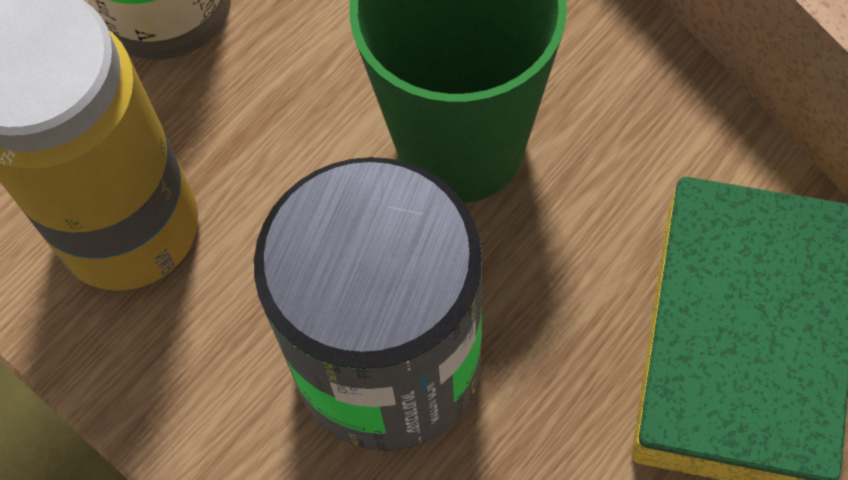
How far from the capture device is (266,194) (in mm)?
535

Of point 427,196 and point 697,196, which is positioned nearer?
point 427,196

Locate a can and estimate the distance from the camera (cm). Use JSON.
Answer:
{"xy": [375, 299], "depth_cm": 39.5}

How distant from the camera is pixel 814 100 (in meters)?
0.504

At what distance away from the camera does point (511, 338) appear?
50.5 centimetres

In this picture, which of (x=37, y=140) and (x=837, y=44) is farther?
(x=837, y=44)

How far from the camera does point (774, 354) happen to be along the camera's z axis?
1.529 ft

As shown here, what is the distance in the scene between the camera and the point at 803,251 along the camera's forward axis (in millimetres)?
482

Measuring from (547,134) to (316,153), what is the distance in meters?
0.100

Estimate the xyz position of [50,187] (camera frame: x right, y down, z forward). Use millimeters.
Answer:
(-127, -18, 426)

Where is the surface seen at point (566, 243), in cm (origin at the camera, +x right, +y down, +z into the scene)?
(5.9, 0.1, 52.0)

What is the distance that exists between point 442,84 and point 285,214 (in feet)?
0.502

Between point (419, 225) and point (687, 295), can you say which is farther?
point (687, 295)

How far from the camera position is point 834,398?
0.458 m

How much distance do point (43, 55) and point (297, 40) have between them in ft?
0.573

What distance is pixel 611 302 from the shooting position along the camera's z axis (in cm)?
50.9

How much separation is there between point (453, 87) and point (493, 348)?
0.118 meters

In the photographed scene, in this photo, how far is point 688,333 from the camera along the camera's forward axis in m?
0.471
